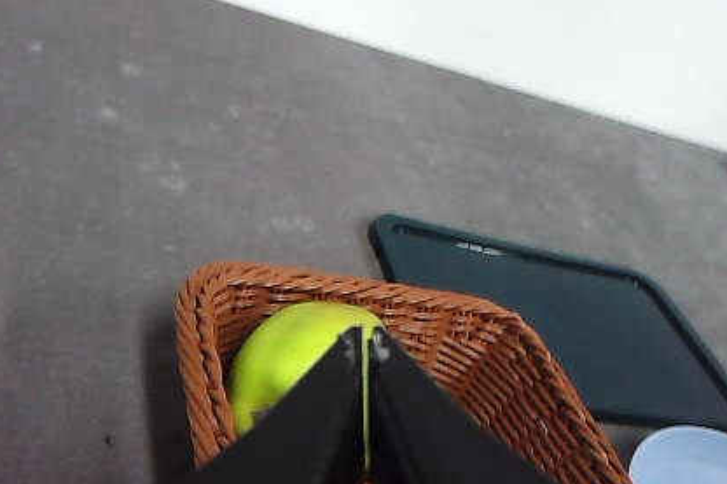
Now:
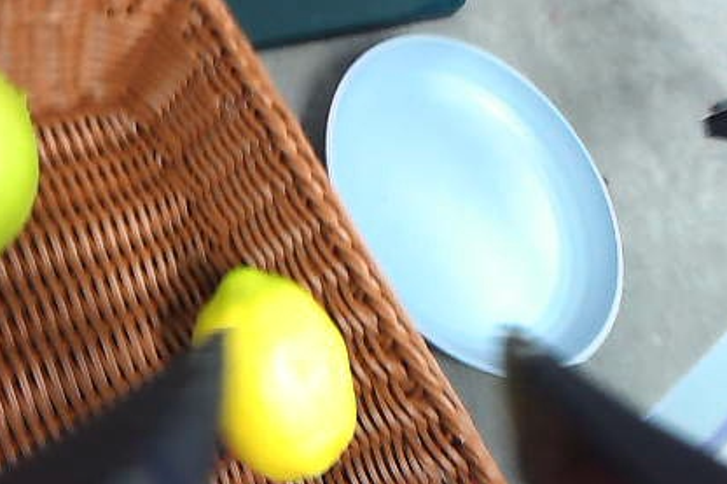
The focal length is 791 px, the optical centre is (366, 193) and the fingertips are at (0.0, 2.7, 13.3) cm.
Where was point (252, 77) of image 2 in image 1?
[567, 395]
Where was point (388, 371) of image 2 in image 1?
out of view
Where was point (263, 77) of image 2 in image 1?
[575, 398]
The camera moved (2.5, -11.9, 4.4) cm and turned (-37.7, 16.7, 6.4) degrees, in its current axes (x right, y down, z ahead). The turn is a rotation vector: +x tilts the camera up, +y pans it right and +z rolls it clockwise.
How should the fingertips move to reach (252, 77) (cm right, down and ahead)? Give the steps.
In image 1: (567, 395)
Lens distortion: small
Without the rotation = (567, 395) rotated by (37.7, -16.7, -6.4) degrees = (320, -161)
Parallax in y = -161 − 77 = -238 px
Pixels from centre = -161 − 193 = -354 px
Depth = (focal length × move down − pixels from centre × move ahead) / parallax = (791 × (-11.9) − (-354) × 4.4) / (-238) = (-9412.9 − (-1557.6)) / (-238) = -7855.3 / (-238) = 33.0 cm
Right of the camera = (x − centre x) × depth / focal length = (252 − 366) × 33.0 / 791 = -4.8 cm
Down from the camera = (y − centre y) × depth / focal length = (77 − 193) × 33.0 / 791 = -4.8 cm
Offset = (right, down, depth) − fingertips = (-4.8, -4.8, 33.0) − (0.0, 2.7, 13.3) = (-4.8, -7.5, 19.7) cm
Is that point where the fingertips would close? no
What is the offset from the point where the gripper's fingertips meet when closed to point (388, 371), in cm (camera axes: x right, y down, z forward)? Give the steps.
In image 1: out of view, so can't triangulate
Depth by eye ≈ 31.4 cm
Right of the camera = (x − centre x) × depth / focal length = (388 − 366) × 31.4 / 791 = 0.9 cm
Down from the camera = (y − centre y) × depth / focal length = (371 − 193) × 31.4 / 791 = 7.1 cm
Offset = (right, down, depth) − fingertips = (0.9, 7.1, 31.4) − (0.0, 2.7, 13.3) = (0.9, 4.4, 18.1) cm
Is that point where the fingertips would close? no
